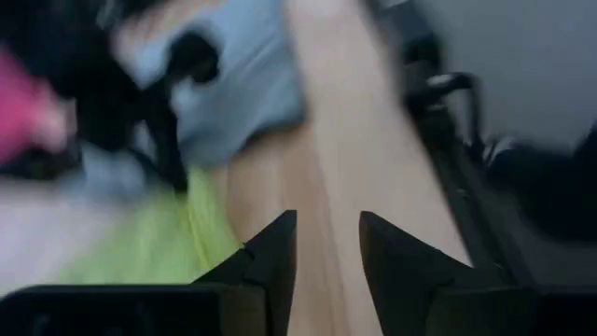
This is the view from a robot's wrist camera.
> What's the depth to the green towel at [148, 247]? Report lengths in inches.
Around 9.1 inches.
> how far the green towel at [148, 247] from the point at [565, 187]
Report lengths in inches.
Around 10.5 inches.
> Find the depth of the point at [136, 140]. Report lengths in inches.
Around 9.9 inches.
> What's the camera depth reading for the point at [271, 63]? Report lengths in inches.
Around 11.3 inches.
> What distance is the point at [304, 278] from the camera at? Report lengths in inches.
Around 6.8 inches.
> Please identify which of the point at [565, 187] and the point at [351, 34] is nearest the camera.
The point at [565, 187].
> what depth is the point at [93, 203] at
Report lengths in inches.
Around 11.3 inches.
